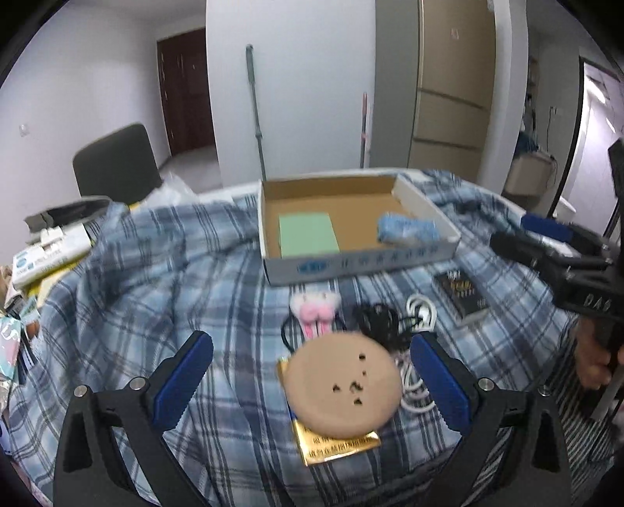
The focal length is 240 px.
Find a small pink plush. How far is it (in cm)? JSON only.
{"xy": [316, 308], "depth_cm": 20.4}
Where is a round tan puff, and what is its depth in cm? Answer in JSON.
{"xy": [343, 384], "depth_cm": 14.4}
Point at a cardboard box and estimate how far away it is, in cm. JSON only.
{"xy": [351, 265], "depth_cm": 25.0}
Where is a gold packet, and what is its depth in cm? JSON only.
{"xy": [335, 444], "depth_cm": 12.2}
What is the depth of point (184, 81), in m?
2.493
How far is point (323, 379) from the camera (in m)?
0.146
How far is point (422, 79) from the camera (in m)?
0.733
